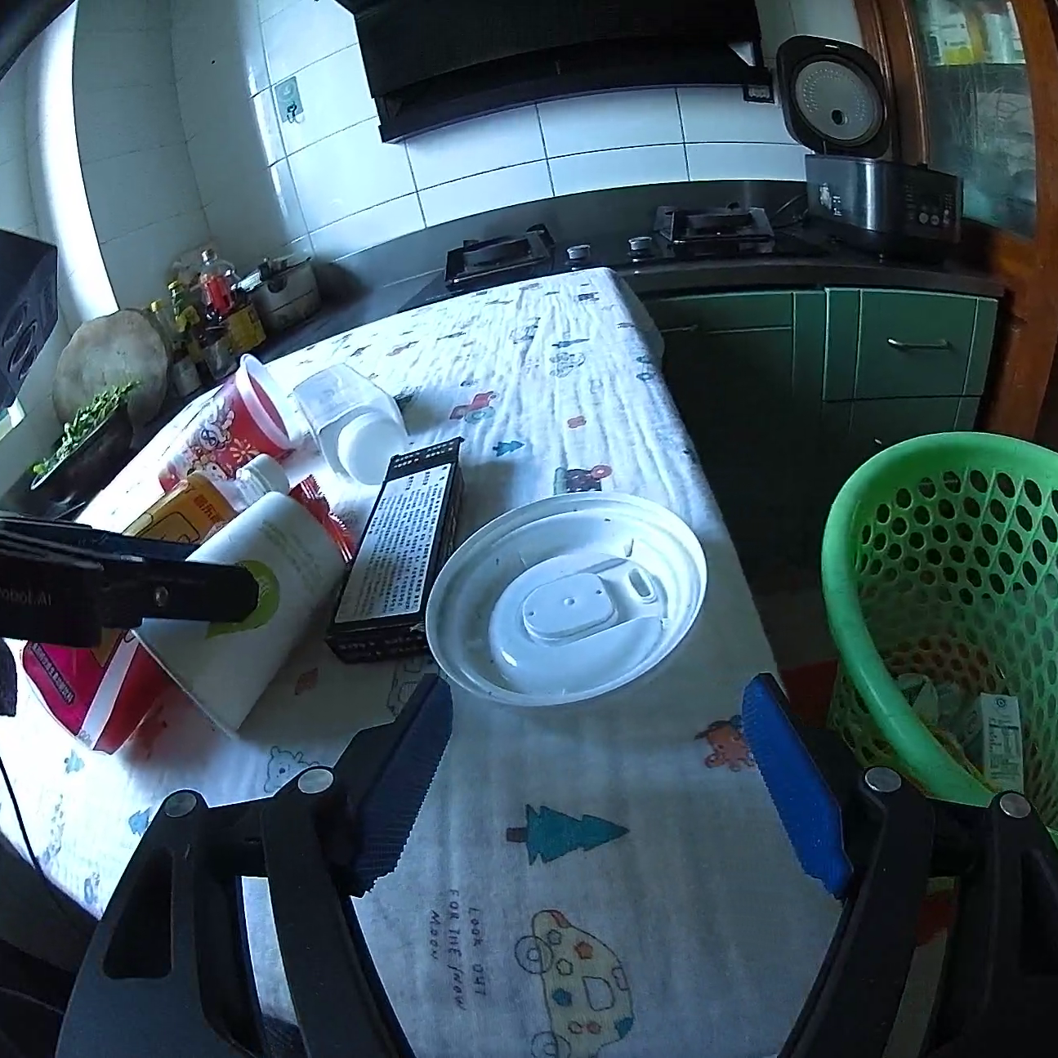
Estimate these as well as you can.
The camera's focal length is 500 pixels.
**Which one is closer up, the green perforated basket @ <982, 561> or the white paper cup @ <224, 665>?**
the white paper cup

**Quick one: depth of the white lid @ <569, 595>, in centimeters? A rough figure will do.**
18 centimeters

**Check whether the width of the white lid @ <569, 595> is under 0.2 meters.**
yes

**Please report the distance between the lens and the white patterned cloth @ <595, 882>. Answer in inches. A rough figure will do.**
4 inches

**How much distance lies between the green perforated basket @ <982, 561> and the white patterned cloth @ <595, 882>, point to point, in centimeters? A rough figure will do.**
34 centimeters

